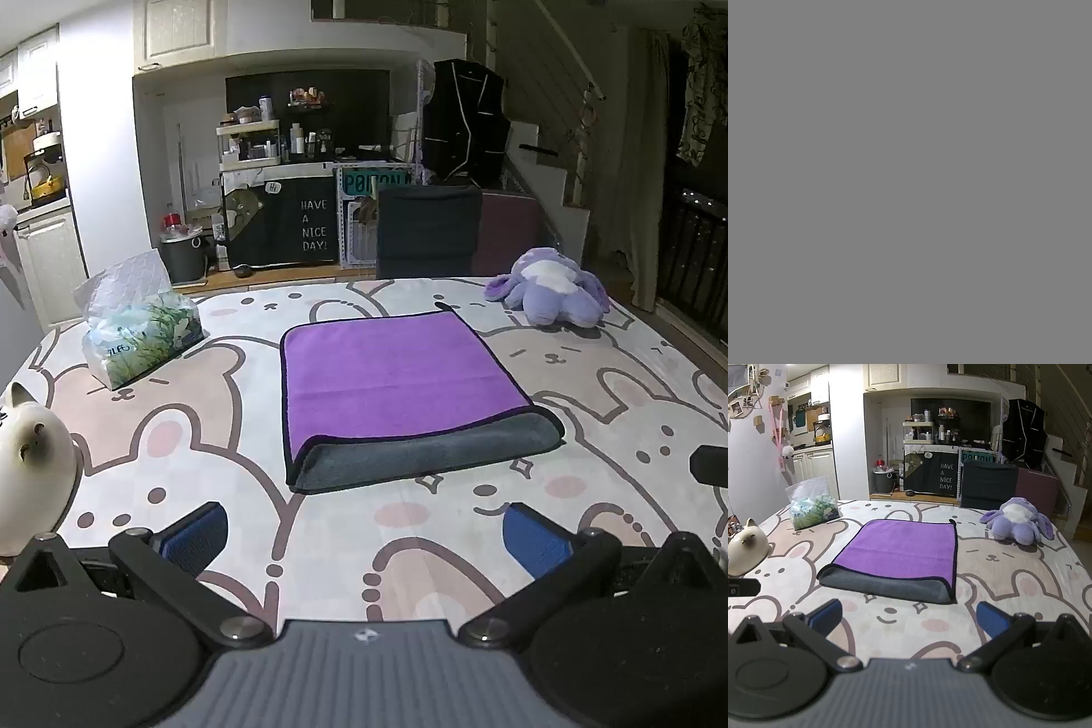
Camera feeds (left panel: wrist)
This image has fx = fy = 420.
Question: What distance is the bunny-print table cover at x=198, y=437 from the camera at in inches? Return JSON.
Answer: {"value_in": 17.4}

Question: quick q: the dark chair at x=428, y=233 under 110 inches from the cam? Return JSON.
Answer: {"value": true}

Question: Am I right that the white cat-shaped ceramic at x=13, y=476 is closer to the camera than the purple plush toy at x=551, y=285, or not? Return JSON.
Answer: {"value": true}

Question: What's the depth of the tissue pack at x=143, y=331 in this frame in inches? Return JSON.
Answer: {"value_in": 20.8}

